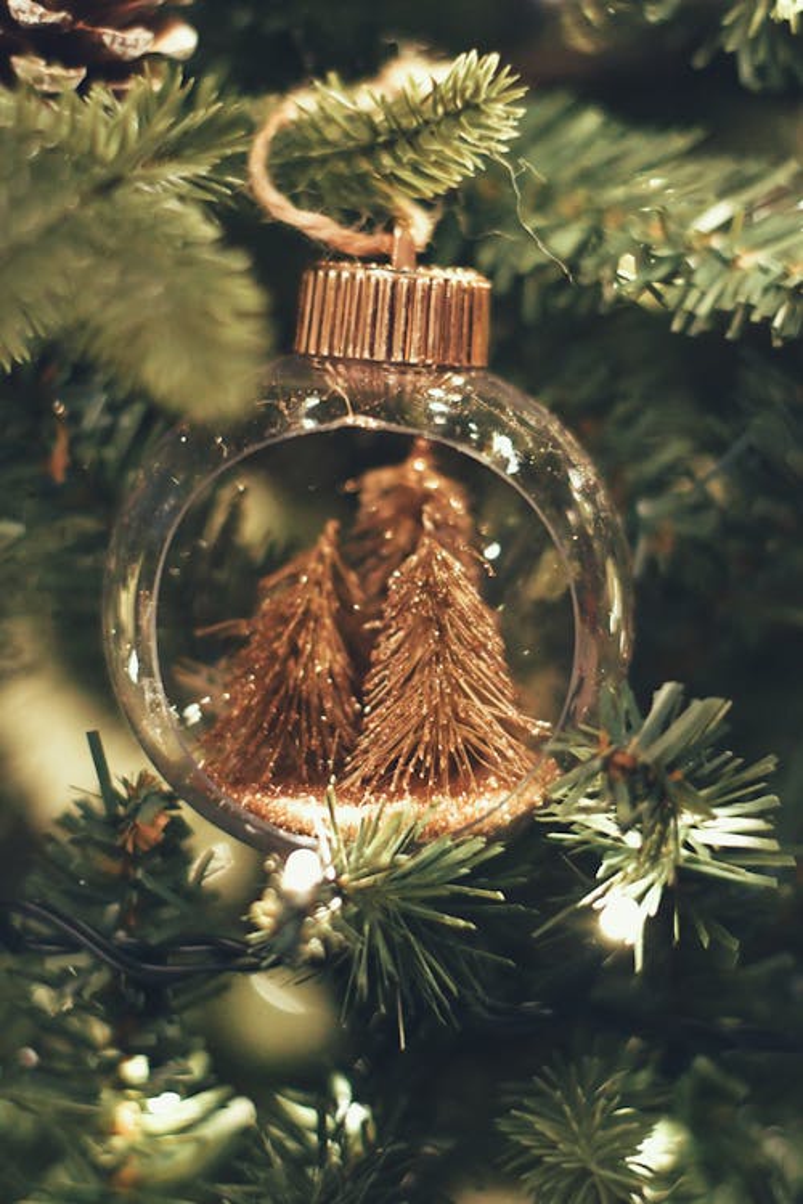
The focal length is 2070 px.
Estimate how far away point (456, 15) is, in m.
0.357
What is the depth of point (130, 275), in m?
0.246
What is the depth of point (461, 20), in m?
0.358
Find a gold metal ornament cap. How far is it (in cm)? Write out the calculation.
Location: (395, 315)
Endpoints: (299, 309), (489, 321)
Apparent span = sqrt((489 - 299)^2 + (321 - 309)^2) = 190 px
True span: about 2.8 cm
Depth = focal length * true span / apparent span = 2070 * 2.8 / 190 = 30.5 cm
